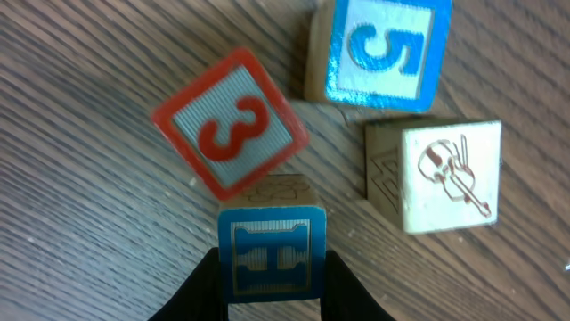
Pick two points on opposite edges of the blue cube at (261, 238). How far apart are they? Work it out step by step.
Real span ≈ 2.9 cm
Endpoints: (219, 241), (325, 235)
Span in the image = √((325 - 219)² + (241 - 235)²) = 106 px
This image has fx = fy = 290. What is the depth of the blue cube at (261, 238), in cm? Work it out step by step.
Depth = focal length · real span / span in the image = 290 · 2.9 / 106 = 7.9 cm
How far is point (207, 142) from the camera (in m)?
0.07
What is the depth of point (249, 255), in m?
0.08
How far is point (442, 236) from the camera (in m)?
0.12
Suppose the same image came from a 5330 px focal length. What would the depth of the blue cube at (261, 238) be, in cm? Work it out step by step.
Depth = focal length · real span / span in the image = 5330 · 2.9 / 106 = 145.8 cm
